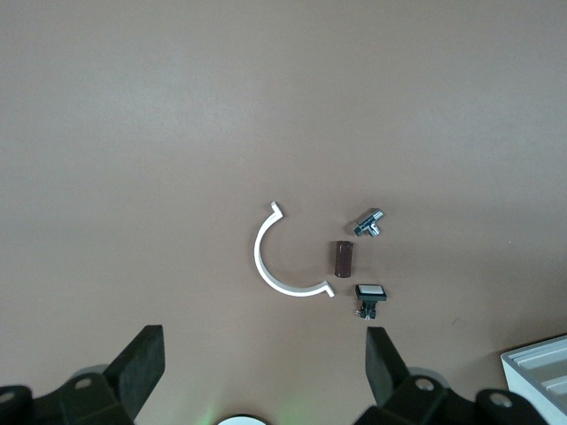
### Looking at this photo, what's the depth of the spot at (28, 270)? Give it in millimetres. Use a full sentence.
The z-distance from the camera to the spot at (28, 270) is 641mm.

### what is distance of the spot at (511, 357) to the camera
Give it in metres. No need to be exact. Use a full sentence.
The spot at (511, 357) sits 0.64m from the camera.

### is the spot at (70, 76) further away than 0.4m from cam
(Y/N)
Y

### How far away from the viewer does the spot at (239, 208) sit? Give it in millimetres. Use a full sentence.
The spot at (239, 208) has a depth from the camera of 612mm.

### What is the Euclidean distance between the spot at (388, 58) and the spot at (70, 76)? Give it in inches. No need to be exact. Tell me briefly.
Straight-line distance, the spot at (388, 58) to the spot at (70, 76): 21in.

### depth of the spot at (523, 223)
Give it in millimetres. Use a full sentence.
The estimated depth of the spot at (523, 223) from the camera is 610mm.

